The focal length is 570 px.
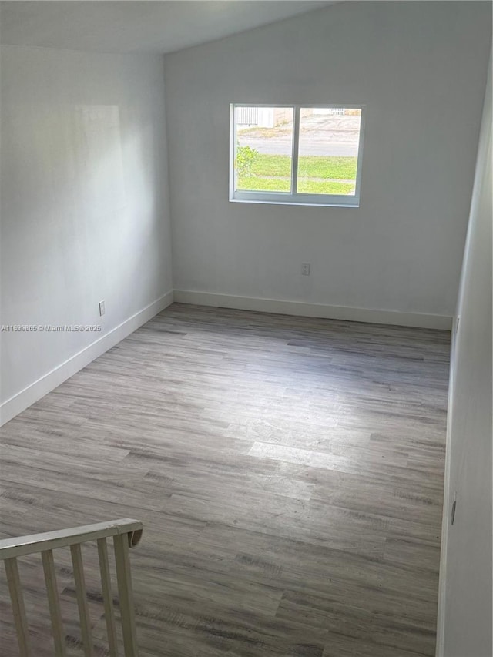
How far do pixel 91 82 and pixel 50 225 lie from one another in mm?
1085

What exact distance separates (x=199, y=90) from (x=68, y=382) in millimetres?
2745

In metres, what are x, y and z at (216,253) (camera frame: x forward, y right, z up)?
(5.46, -0.28, 0.71)

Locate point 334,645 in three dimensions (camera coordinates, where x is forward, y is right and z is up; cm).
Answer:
(210, 32, -117)

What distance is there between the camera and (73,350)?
4.17m

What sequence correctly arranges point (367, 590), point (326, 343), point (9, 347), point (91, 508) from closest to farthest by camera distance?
point (367, 590) → point (91, 508) → point (9, 347) → point (326, 343)

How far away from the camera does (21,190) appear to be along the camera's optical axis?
3441 millimetres

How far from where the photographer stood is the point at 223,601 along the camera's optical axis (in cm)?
229

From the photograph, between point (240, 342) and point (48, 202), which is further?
point (240, 342)

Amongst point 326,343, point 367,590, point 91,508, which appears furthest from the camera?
point 326,343

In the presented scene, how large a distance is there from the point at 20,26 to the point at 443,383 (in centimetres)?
341

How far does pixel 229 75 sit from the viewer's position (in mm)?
4844

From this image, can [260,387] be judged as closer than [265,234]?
Yes

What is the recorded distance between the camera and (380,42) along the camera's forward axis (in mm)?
4414

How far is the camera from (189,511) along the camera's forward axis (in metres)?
2.78

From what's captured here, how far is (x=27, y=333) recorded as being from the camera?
3.64m

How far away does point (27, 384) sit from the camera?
370cm

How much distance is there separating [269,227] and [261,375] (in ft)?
5.34

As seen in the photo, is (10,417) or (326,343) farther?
(326,343)

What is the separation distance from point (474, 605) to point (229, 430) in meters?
2.35

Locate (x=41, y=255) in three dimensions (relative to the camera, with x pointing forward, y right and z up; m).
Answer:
(3.70, -1.32, 0.47)

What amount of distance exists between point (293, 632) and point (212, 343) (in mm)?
2825

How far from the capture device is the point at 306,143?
494 centimetres
